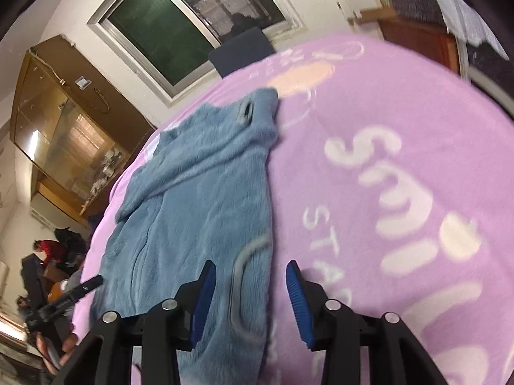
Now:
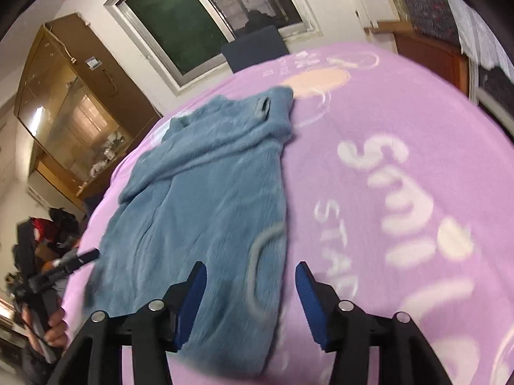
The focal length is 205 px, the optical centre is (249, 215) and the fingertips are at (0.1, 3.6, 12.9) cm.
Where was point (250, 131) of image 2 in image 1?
[233, 138]
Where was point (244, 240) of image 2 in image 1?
[228, 255]
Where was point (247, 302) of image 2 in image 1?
[234, 321]
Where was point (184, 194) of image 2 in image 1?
[175, 209]
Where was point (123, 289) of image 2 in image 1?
[123, 308]
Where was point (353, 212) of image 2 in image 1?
[345, 215]
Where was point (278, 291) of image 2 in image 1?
[265, 308]
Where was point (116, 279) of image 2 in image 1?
[117, 298]
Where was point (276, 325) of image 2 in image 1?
[266, 343]
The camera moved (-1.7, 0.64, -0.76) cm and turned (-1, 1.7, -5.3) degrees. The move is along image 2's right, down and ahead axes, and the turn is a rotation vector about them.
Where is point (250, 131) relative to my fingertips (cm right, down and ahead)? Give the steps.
In image 1: (233, 138)
Lens distortion: small
With the camera's turn undone = (233, 138) rotated by (1, -1.7, 5.3) degrees = (234, 132)
Disparity in x = 234 - 250 = -16 px
Pixels from centre = 234 - 249 = -15 px
Depth = (focal length × move right - pixels from centre × move ahead) / disparity = (205 × (-1.7) - (-15) × (-0.76)) / (-16) = (-348.5 - 11.4) / (-16) = -359.9 / (-16) = 22.5 cm
Right of the camera ≈ 0.1 cm
Down from the camera ≈ -9.9 cm
From the fingertips = (right, down, depth) - fingertips = (0.1, -9.9, 22.5) - (0.1, 3.6, 12.9) = (0.0, -13.5, 9.6) cm
Would closing now pinch that exact spot? no
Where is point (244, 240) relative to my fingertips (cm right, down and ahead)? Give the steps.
In image 1: (228, 255)
Lens distortion: small
With the camera's turn undone = (228, 255) rotated by (1, -1.7, 5.3) degrees = (218, 249)
Disparity in x = 218 - 244 = -26 px
Pixels from centre = 218 - 249 = -31 px
Depth = (focal length × move right - pixels from centre × move ahead) / disparity = (205 × (-1.7) - (-31) × (-0.76)) / (-26) = (-348.5 - 23.56) / (-26) = -372.06 / (-26) = 14.3 cm
Right of the camera = (x - centre x) × depth / focal length = (244 - 249) × 14.3 / 205 = -0.3 cm
Down from the camera = (y - centre y) × depth / focal length = (240 - 215) × 14.3 / 205 = 1.7 cm
From the fingertips = (right, down, depth) - fingertips = (-0.3, 1.7, 14.3) - (0.1, 3.6, 12.9) = (-0.4, -1.9, 1.4) cm
Would closing now pinch that exact spot? no
